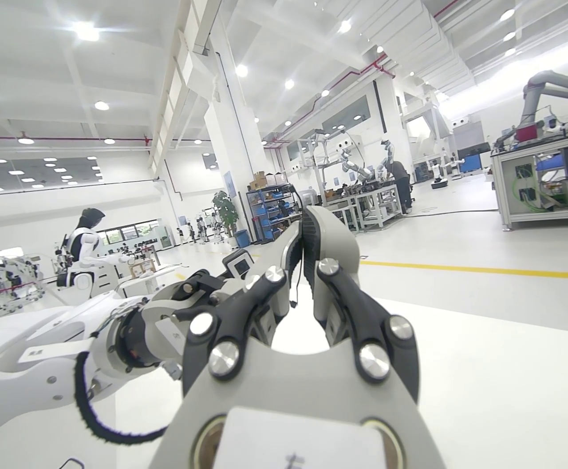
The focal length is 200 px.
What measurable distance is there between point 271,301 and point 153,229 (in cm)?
878.1

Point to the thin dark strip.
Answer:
(298, 287)

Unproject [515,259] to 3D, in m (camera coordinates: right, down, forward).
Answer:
(1.946, 0.363, 1.799)

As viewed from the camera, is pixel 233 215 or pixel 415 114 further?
pixel 415 114

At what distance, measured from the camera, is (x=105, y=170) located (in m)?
6.445

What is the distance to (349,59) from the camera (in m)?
5.126

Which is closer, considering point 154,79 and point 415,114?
point 154,79

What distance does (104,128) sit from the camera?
5.951m

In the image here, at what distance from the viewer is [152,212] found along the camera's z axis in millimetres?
7167

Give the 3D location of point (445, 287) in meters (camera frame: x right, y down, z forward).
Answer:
(1.233, 0.575, 1.685)

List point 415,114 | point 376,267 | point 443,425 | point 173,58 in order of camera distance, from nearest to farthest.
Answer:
point 443,425
point 376,267
point 173,58
point 415,114

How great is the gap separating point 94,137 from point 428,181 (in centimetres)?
1075.1

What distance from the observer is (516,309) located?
1272mm

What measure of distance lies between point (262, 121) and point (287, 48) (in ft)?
8.050

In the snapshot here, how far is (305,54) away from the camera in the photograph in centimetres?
500.4

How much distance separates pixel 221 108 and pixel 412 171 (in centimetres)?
597.8

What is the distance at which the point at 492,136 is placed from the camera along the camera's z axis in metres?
5.824

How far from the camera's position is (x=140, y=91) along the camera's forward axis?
5239 mm
